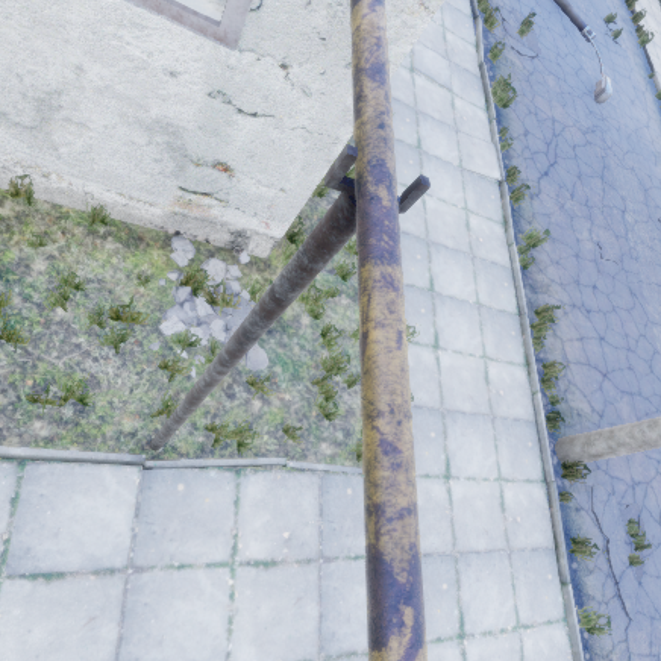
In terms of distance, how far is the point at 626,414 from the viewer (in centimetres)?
913

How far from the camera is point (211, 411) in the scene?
18.4 feet

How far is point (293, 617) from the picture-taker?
5.11 meters

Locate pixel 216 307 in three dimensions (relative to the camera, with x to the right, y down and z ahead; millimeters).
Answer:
(-1359, -263, 6061)

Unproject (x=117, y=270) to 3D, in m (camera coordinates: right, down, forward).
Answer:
(-2.38, -0.65, 5.78)

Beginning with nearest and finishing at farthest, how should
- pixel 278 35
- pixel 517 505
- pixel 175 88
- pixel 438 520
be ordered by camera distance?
1. pixel 278 35
2. pixel 175 88
3. pixel 438 520
4. pixel 517 505

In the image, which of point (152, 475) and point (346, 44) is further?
point (152, 475)

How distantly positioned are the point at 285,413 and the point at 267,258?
2.13m

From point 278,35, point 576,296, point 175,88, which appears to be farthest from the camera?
point 576,296

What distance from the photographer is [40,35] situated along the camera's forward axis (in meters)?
4.01

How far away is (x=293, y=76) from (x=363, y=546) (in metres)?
5.03

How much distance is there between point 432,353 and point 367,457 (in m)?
6.46

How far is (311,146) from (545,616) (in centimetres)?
694

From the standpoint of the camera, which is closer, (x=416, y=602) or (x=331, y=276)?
(x=416, y=602)

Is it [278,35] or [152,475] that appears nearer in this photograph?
[278,35]

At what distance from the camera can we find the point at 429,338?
7515mm

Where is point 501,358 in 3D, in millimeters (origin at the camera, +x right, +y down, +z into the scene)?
(2946, 496, 8079)

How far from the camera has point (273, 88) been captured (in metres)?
4.33

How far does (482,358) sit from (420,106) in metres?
5.22

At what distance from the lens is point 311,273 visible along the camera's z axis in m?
1.93

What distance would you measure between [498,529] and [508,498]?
54 cm

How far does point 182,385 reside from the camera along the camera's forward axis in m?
5.58

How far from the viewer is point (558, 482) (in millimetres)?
7600
